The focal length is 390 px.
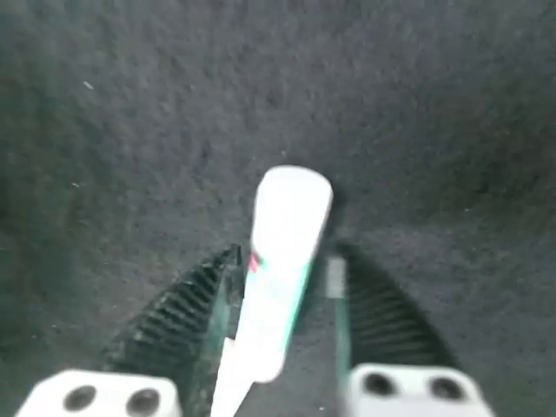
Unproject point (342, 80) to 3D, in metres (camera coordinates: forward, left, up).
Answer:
(0.108, -0.019, 0.034)

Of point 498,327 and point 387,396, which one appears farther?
point 498,327

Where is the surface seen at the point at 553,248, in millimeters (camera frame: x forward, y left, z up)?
(130, -93, -15)

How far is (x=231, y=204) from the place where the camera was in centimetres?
13.2

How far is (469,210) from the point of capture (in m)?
0.126

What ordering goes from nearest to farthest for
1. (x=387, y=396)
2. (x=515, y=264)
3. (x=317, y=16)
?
1. (x=387, y=396)
2. (x=317, y=16)
3. (x=515, y=264)

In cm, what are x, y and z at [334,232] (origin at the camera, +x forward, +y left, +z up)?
(13.4, -2.1, -0.9)

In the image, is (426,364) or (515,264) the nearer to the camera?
(426,364)

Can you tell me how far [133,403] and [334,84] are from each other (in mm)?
90

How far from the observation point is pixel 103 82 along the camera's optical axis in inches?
4.50

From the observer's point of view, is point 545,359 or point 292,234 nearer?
point 292,234

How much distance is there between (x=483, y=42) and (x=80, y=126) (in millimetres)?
117

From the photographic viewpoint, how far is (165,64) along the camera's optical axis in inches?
4.33

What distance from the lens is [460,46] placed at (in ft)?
0.331

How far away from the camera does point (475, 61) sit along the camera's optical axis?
0.336 feet

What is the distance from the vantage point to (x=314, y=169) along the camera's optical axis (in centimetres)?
12.3

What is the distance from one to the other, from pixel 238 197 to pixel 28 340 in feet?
0.430

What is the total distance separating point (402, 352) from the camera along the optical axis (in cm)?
8.6

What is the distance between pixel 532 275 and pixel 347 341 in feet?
0.287

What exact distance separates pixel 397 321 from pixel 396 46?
0.229 feet

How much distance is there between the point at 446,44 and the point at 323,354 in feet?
0.416

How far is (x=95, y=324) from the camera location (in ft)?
0.561

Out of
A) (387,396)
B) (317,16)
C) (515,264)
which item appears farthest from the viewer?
(515,264)
